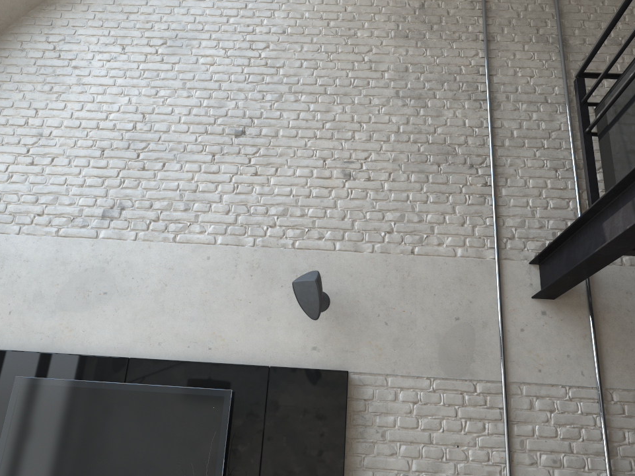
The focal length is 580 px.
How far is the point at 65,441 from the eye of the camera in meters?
3.46

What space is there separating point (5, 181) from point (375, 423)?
121 inches

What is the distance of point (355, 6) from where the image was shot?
15.1 ft

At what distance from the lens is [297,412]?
3537mm

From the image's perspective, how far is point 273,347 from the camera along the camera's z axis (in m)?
3.75

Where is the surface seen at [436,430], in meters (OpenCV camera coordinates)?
(0.71, 1.15, 3.58)

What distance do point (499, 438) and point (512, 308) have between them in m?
0.80

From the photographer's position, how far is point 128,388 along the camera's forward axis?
3.55 m

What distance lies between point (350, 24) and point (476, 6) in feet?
3.36

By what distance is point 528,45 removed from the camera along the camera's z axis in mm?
4436

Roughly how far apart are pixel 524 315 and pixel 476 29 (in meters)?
2.26

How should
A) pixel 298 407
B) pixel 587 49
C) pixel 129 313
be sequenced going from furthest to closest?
1. pixel 587 49
2. pixel 129 313
3. pixel 298 407

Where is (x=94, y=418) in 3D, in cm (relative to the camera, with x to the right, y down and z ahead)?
(-131, 105, 350)

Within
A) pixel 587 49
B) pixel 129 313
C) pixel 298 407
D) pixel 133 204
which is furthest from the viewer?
pixel 587 49

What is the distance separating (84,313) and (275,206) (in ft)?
4.72

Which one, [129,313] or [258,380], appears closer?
[258,380]

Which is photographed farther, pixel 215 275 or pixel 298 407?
pixel 215 275

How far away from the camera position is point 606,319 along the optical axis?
3753mm

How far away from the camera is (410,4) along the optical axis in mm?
4600

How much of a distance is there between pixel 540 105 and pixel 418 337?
1.98 meters

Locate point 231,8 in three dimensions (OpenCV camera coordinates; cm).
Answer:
(-70, -186, 464)

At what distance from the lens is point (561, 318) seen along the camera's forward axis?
3.76 m

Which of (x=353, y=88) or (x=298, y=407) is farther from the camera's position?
(x=353, y=88)
